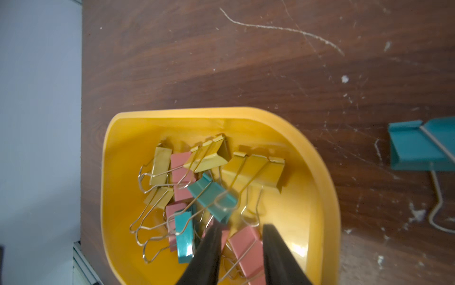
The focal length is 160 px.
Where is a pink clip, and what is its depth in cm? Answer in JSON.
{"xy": [179, 158], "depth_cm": 19.6}
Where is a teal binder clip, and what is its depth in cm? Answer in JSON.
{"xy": [422, 144], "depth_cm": 8.9}
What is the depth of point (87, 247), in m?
0.436
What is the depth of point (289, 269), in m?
0.062
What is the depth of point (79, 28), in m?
0.490
